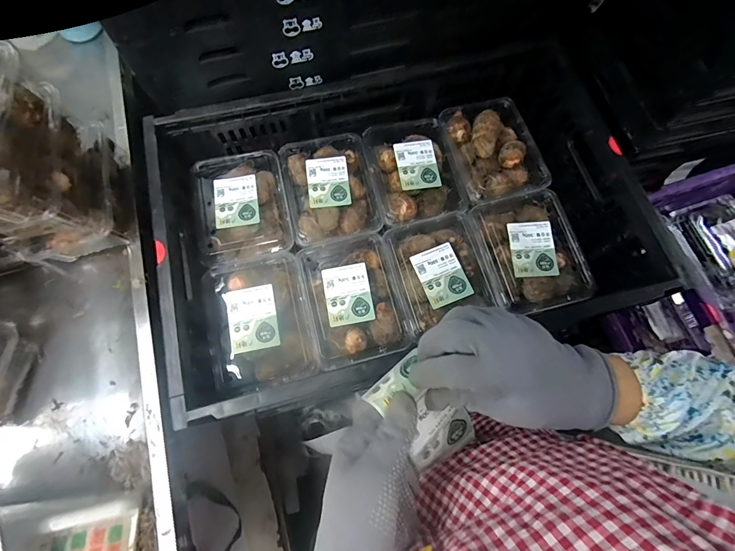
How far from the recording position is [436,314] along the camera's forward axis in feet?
1.665

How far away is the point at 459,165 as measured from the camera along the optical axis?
0.587 meters

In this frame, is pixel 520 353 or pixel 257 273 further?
pixel 257 273

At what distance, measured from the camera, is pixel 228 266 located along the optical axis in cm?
51.2

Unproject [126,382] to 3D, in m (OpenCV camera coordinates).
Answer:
(-0.319, 0.143, 0.483)

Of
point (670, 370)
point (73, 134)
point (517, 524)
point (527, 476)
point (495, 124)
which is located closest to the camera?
point (517, 524)

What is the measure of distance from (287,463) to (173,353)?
2.687 ft

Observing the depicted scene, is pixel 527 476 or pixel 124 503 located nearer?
pixel 527 476

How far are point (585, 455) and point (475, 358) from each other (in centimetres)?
11.0

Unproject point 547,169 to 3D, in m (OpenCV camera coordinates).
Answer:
(0.281, -0.165, 0.571)

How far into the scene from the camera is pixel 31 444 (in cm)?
46.3

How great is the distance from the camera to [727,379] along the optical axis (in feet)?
0.897

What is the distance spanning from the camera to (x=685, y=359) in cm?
28.6

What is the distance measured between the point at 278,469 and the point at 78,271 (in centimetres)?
75.7

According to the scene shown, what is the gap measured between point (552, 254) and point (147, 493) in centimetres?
60.1

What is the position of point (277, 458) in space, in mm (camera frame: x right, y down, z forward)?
(-255, 520, 1037)

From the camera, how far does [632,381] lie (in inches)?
10.59

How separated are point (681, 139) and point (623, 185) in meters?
0.140

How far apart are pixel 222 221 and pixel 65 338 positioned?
269 millimetres

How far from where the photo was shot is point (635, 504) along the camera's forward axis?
7.87 inches

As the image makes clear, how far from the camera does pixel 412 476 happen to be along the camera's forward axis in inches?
10.89

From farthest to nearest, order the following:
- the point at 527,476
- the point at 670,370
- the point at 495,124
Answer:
the point at 495,124, the point at 670,370, the point at 527,476

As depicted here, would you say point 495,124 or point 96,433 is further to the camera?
point 495,124
